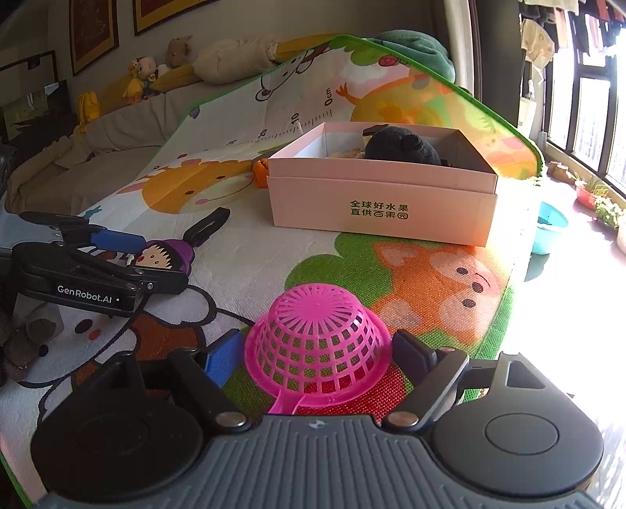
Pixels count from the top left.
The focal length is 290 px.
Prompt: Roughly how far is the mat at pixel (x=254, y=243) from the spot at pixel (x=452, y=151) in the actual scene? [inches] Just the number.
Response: 11.5

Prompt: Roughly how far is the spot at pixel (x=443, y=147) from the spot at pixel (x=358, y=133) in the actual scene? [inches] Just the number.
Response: 4.8

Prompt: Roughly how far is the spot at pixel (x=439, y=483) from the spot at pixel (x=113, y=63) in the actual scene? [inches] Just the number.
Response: 93.9

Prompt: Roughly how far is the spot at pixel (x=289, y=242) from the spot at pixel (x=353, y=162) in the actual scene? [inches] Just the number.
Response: 3.5

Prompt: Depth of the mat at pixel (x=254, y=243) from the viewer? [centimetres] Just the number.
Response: 25.8

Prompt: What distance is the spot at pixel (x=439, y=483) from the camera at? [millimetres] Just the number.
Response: 37

